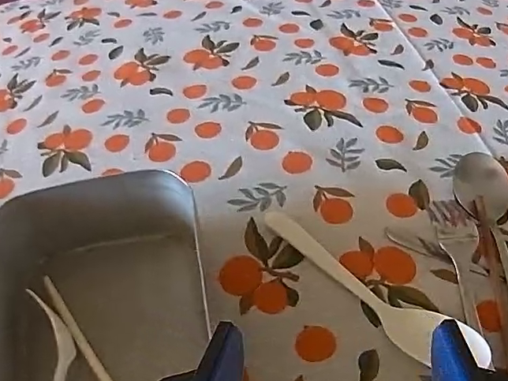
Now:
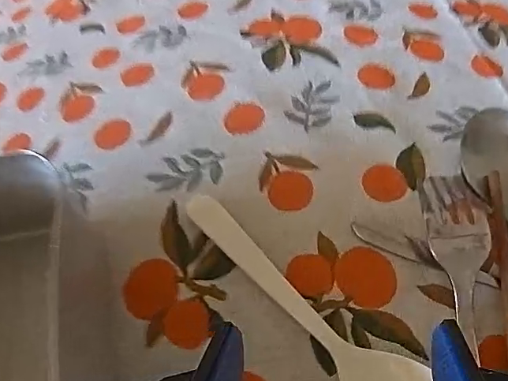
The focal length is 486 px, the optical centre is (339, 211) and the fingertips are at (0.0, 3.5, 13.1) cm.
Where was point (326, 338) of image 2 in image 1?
[372, 301]
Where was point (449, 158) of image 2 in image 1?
[445, 188]
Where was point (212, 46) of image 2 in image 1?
[264, 110]
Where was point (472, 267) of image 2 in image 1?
[468, 253]
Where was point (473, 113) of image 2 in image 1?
[460, 158]
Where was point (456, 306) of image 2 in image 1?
[458, 281]
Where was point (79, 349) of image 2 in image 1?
[199, 314]
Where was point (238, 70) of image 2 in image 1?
[287, 129]
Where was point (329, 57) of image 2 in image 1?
[354, 120]
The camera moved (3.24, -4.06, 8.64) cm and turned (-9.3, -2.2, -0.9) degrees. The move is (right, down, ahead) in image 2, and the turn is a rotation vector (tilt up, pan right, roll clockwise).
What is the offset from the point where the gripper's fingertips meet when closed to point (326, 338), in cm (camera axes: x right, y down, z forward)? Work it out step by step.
Match in image 1: (372, 301)
Lens distortion: small
Corrected for the turn = (372, 301) rotated by (9.3, 2.2, 0.9) degrees = (389, 222)
Shift in y = 222 - 338 = -116 px
Pixels from centre = 222 - 211 = 11 px
Depth = (focal length · move down - pixels from centre · move ahead) / shift = (486 · (-4.06) - 11 · 8.64) / (-116) = (-1973.16 - 95.04) / (-116) = -2068.2 / (-116) = 17.8 cm
Right of the camera = (x - centre x) · depth / focal length = (326 - 339) · 17.8 / 486 = -0.5 cm
Down from the camera = (y - centre y) · depth / focal length = (338 - 211) · 17.8 / 486 = 4.7 cm
From the fingertips = (right, down, depth) - fingertips = (-0.5, 4.7, 17.8) - (0.0, 3.5, 13.1) = (-0.5, 1.2, 4.7) cm
If I closed now, would that point be between the fingertips? no
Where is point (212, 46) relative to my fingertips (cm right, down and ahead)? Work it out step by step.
Match in image 1: (264, 110)
Lens distortion: too large to triangulate
Depth by eye ≈ 26.9 cm
Right of the camera ≈ -7.5 cm
Down from the camera ≈ -9.8 cm
From the fingertips = (right, down, depth) - fingertips = (-7.5, -9.8, 26.9) - (0.0, 3.5, 13.1) = (-7.5, -13.3, 13.8) cm
If I closed now, would that point be between the fingertips? no
